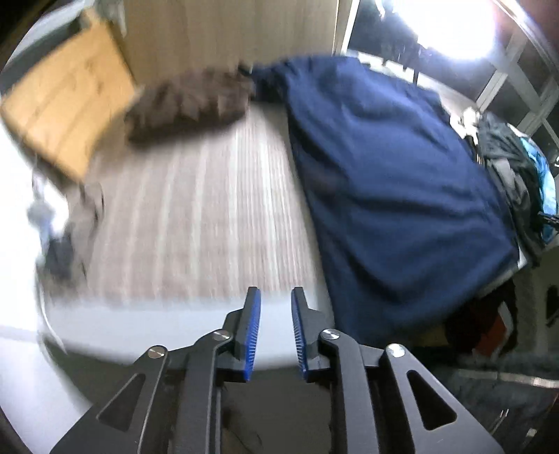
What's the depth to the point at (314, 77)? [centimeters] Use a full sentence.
From where the picture was taken, the point at (314, 77) is about 38.9 cm away.
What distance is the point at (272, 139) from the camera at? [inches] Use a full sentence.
Measured from the camera, the point at (272, 139) is 13.5 in away.
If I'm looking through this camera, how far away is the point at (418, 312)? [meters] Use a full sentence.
The depth of the point at (418, 312) is 0.229 m.
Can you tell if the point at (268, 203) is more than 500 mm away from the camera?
No.
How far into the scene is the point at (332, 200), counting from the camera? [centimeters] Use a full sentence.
The point at (332, 200) is at a depth of 28.3 cm.
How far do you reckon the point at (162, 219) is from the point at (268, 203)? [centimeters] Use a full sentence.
distance from the point at (162, 219) to the point at (268, 203) is roughly 15.1 cm
